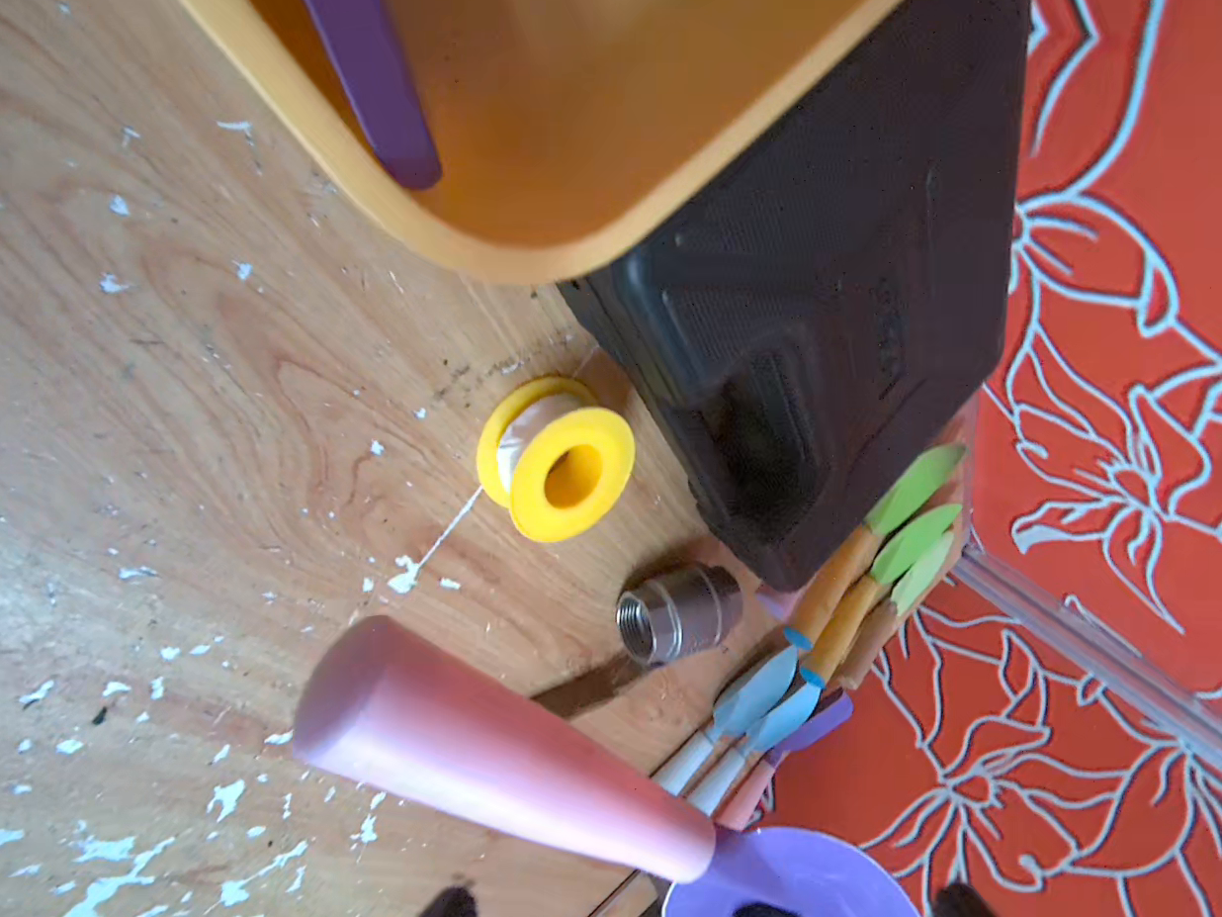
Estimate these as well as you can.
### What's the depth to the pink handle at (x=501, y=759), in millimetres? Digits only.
137

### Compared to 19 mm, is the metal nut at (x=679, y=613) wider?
yes

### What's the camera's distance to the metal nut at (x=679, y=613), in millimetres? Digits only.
348

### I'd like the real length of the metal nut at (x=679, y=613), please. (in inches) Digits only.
2.7

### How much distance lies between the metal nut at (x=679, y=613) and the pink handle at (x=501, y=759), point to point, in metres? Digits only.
0.213

